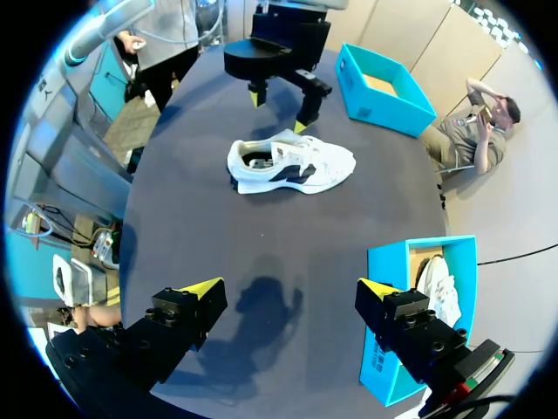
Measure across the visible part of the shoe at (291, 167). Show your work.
Real size ≈ 12.5 cm
Endpoints: (291, 130), (291, 188)
Apparent size = 188 - 130 = 58 px
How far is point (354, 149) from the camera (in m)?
0.478
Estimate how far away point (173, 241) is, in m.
0.358
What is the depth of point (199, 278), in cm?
34.6
